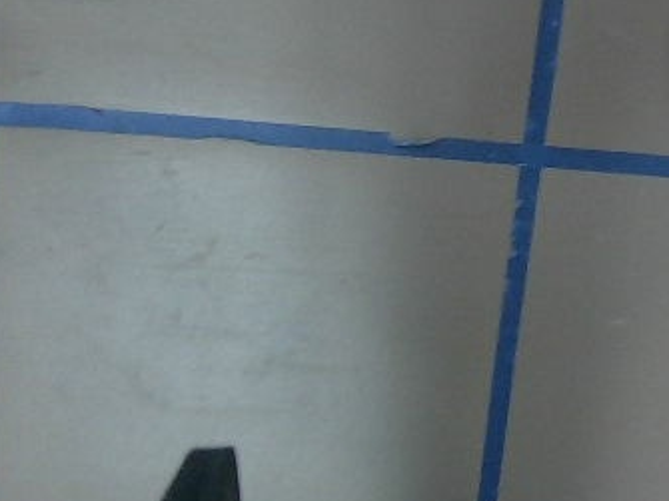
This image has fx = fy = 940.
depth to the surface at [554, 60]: 39.6 cm
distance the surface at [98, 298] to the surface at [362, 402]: 12.8 cm
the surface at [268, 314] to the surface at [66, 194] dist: 10.2 cm
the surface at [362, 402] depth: 44.0 cm
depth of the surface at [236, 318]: 43.3 cm
